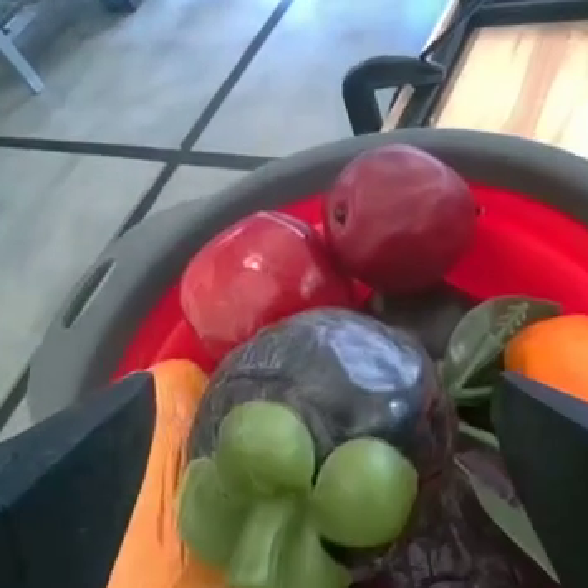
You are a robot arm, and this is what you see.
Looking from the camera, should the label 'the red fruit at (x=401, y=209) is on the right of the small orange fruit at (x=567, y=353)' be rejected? yes
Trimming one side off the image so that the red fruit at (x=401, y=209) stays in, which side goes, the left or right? left
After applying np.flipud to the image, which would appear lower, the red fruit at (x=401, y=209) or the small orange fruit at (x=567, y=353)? the red fruit
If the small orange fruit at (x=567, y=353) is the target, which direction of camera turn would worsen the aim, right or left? left
